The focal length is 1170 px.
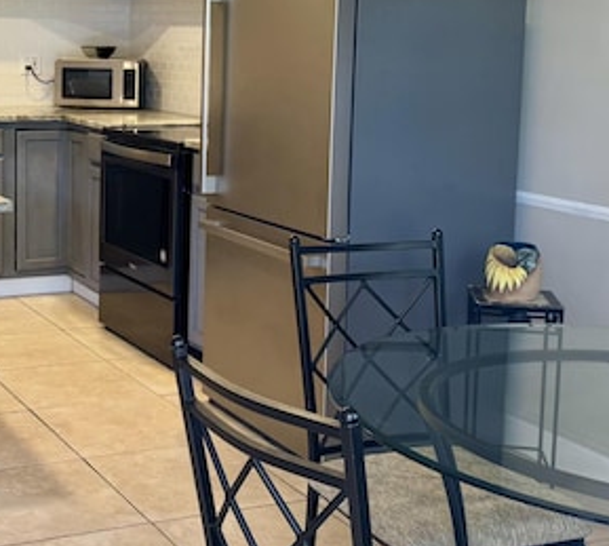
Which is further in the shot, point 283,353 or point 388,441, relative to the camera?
point 283,353

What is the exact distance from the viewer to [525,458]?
1.83m

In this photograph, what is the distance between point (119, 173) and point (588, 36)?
94.7 inches

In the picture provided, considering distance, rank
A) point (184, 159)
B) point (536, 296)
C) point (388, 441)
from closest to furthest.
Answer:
point (388, 441), point (536, 296), point (184, 159)

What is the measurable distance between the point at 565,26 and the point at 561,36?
37 mm

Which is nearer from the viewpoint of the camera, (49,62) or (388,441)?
(388,441)

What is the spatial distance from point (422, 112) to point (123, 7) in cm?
350

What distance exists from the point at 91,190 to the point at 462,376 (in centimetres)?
371

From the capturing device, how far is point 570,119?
3675mm

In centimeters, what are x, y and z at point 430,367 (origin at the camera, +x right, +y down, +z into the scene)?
(24, 18, 232)

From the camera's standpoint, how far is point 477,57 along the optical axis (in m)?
3.67

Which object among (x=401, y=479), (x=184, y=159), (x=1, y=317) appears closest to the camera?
(x=401, y=479)

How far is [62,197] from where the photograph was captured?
6002 mm

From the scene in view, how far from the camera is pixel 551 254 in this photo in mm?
3786

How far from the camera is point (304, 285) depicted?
8.76 feet

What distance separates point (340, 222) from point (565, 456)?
5.82ft

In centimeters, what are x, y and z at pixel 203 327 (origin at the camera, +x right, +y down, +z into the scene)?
(-38, 20, 444)

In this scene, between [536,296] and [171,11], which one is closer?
[536,296]

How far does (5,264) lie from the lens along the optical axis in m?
5.98

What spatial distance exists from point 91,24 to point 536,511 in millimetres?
4913

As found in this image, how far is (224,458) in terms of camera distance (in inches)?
148

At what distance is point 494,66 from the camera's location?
146 inches

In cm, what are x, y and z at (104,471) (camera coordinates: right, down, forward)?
(-63, 62, 377)
